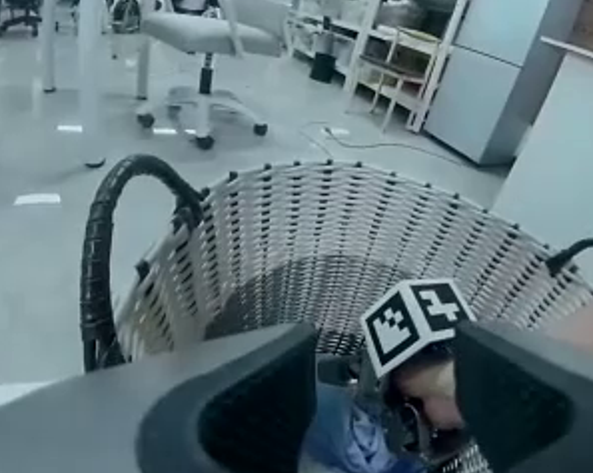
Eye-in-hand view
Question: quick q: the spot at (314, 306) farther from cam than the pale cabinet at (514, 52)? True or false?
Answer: false

